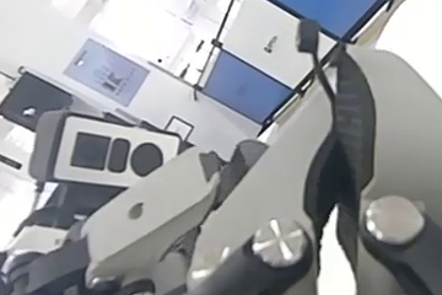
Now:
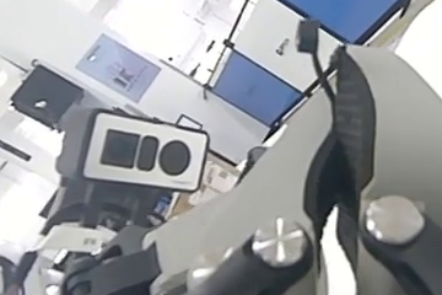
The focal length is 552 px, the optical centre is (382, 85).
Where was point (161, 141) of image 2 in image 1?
[132, 143]
